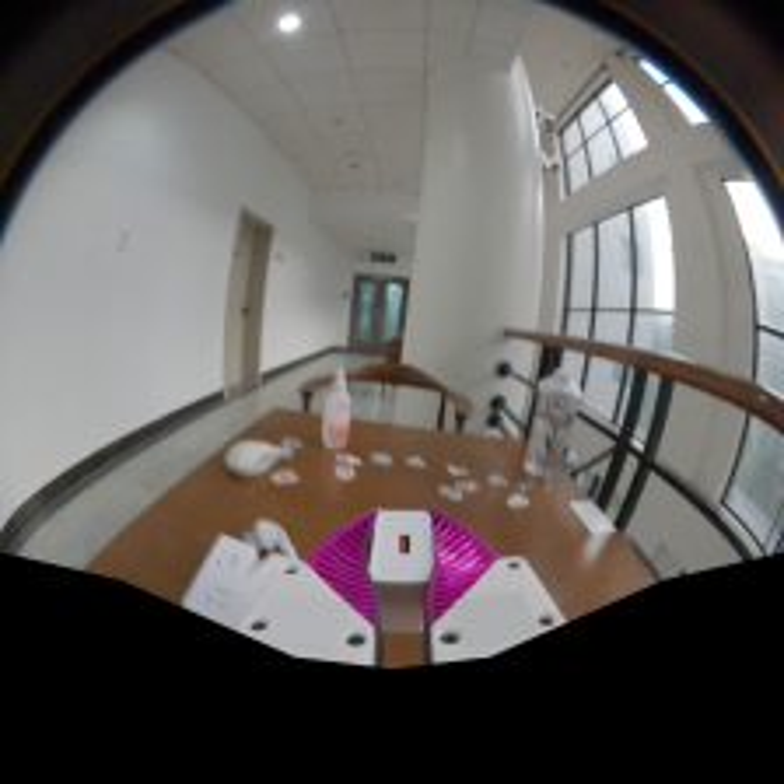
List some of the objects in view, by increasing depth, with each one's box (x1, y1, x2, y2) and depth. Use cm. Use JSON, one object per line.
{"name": "white cable", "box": [256, 518, 298, 560], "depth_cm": 28.0}
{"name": "white paper card", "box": [570, 500, 616, 536], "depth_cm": 39.9}
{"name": "white computer mouse", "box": [224, 441, 280, 476], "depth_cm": 43.4}
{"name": "small sticker", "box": [270, 469, 298, 486], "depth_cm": 44.9}
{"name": "small sticker", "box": [508, 494, 528, 511], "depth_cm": 44.9}
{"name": "clear plastic bottle", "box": [525, 368, 581, 480], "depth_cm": 48.2}
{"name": "small sticker", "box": [336, 466, 357, 483], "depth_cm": 49.1}
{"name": "clear plastic bottle", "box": [322, 368, 350, 448], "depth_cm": 55.6}
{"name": "wooden chair", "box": [298, 364, 472, 430], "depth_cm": 131.7}

